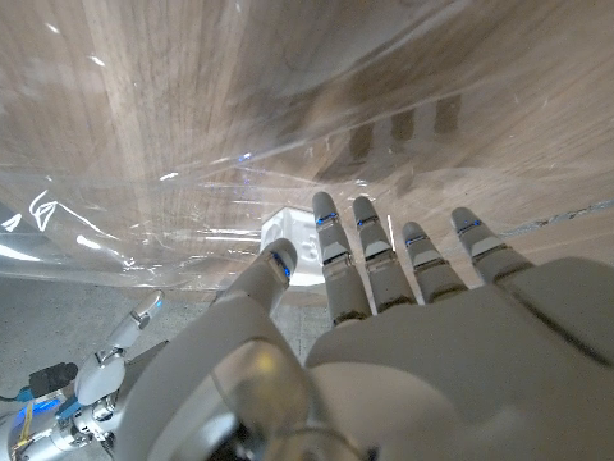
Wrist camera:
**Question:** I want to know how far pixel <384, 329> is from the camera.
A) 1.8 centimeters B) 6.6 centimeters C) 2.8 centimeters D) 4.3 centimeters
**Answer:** B) 6.6 centimeters

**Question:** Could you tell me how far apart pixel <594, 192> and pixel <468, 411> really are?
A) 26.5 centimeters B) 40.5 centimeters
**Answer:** A) 26.5 centimeters

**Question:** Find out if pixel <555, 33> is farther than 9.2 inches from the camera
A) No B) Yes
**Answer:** A) No

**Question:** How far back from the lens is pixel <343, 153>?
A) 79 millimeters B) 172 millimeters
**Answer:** B) 172 millimeters

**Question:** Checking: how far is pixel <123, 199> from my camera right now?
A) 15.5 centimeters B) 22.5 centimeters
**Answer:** B) 22.5 centimeters

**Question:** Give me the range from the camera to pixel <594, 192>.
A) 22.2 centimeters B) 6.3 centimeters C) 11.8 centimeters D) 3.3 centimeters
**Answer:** A) 22.2 centimeters

